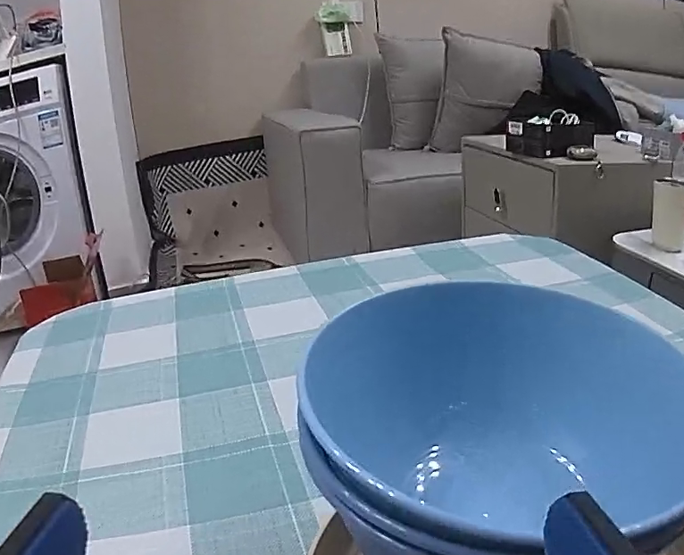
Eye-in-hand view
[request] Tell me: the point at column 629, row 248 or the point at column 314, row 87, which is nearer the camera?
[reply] point at column 629, row 248
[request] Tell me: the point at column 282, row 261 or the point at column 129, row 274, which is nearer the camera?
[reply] point at column 129, row 274
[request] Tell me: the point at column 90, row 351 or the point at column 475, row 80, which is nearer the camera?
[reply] point at column 90, row 351
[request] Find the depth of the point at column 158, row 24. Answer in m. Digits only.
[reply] 1.94
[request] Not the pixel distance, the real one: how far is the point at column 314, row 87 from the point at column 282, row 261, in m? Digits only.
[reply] 0.71
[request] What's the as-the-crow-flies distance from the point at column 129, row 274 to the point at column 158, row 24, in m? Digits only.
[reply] 1.03
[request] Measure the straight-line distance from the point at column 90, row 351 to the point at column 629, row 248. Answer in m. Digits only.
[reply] 0.93
